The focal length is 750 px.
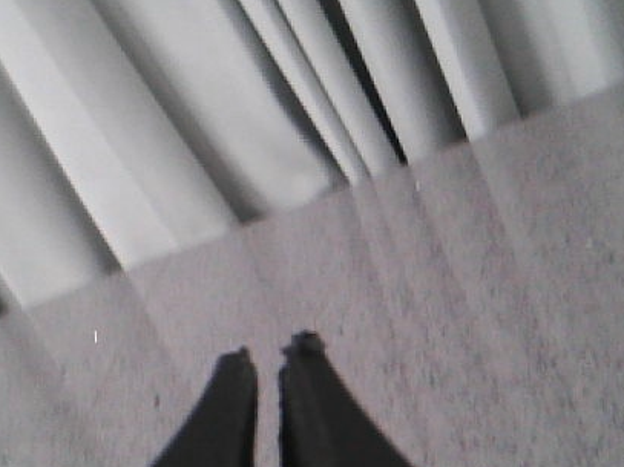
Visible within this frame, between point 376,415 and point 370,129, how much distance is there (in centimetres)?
37.9

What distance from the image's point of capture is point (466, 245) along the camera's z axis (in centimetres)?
48.9

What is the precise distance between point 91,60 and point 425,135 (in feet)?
1.038

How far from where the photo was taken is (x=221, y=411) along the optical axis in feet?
0.298

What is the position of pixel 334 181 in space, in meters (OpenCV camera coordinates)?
(0.023, -0.051, 0.738)

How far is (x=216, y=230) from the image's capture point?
28.61 inches

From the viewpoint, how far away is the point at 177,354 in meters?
0.523

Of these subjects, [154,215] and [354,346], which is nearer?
[354,346]

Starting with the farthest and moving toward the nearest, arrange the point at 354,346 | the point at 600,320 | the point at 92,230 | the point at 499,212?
the point at 92,230, the point at 499,212, the point at 354,346, the point at 600,320

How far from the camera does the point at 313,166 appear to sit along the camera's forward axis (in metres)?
0.732

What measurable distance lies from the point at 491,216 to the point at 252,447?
0.446 meters

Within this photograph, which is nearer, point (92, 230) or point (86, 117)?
point (86, 117)

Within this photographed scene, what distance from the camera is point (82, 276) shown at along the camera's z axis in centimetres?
75.1

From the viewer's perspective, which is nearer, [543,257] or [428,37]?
[543,257]

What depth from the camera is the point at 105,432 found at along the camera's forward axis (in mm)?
467

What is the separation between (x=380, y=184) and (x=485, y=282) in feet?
0.730

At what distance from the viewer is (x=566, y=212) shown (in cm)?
47.7

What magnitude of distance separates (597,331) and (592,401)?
0.049 m

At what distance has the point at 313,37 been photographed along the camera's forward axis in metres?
0.670

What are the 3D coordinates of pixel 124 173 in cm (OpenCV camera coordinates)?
(-17.6, -5.6, 69.5)

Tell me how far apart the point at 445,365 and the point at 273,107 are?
385 millimetres

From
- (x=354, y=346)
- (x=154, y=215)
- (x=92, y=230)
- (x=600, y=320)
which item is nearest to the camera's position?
(x=600, y=320)

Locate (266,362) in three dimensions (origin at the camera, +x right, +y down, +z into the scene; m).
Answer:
(-0.028, 0.079, 0.462)
